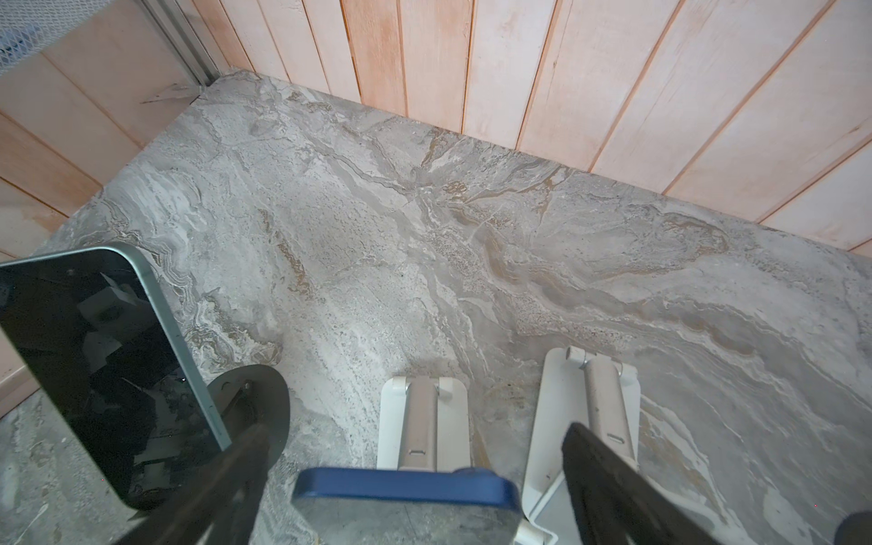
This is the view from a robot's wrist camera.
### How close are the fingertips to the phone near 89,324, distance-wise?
15.6 centimetres

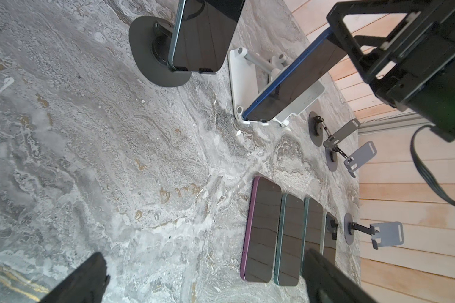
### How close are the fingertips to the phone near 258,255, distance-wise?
25.0 centimetres

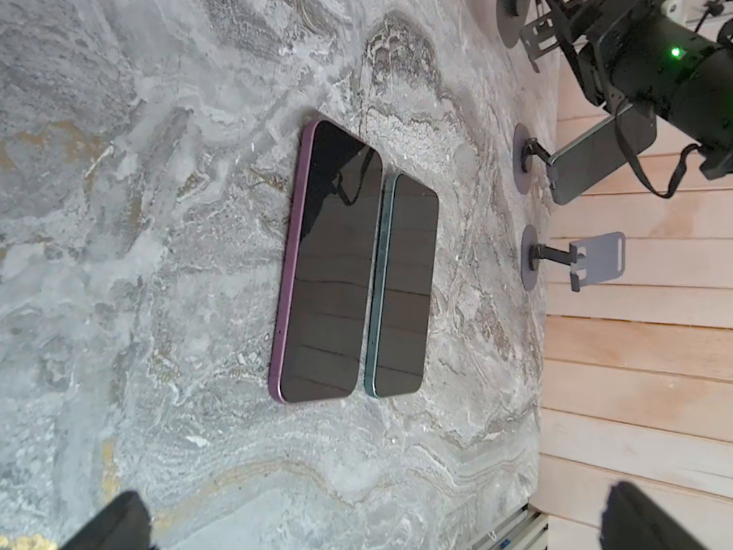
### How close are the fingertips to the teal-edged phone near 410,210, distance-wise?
27.1 centimetres

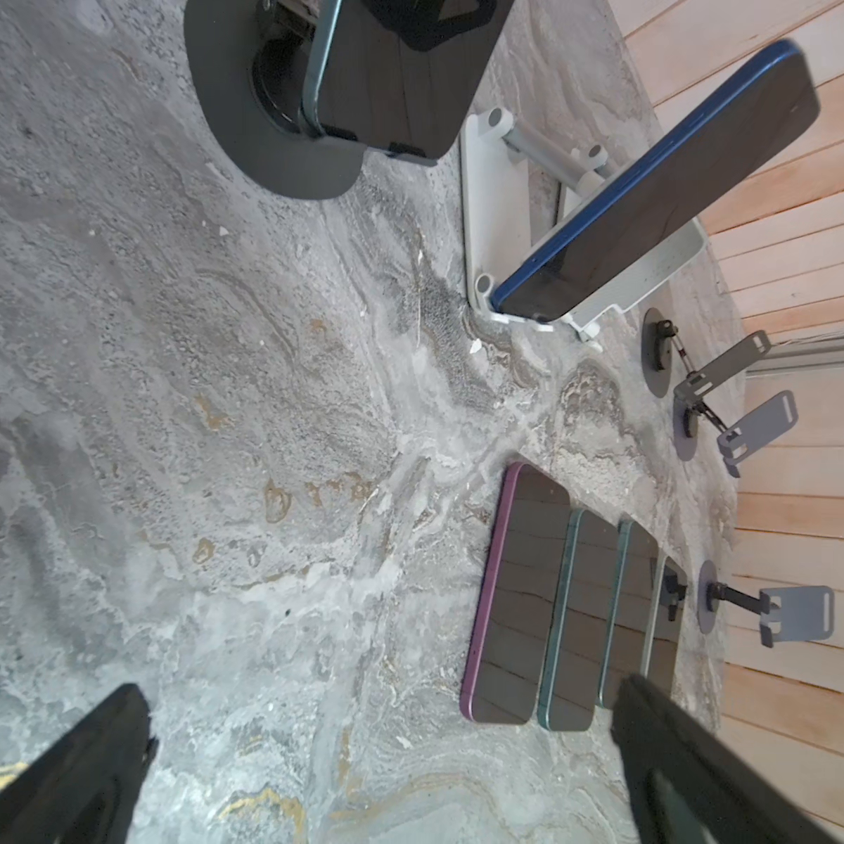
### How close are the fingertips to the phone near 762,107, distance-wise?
25.2 centimetres

